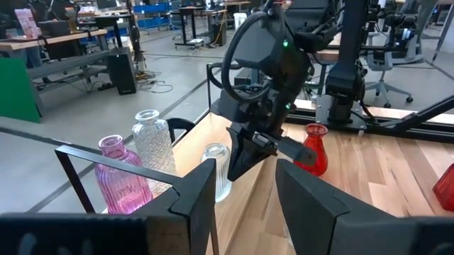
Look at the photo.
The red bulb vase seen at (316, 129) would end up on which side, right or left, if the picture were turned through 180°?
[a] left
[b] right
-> [a] left
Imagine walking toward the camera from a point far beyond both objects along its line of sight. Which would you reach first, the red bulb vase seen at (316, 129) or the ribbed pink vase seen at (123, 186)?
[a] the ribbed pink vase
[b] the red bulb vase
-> [b] the red bulb vase
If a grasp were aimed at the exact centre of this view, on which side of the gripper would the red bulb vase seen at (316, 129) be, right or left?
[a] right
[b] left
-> [a] right
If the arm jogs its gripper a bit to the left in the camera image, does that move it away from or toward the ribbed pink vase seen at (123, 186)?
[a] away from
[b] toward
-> [b] toward
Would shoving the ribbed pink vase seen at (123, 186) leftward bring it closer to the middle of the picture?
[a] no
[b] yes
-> [a] no
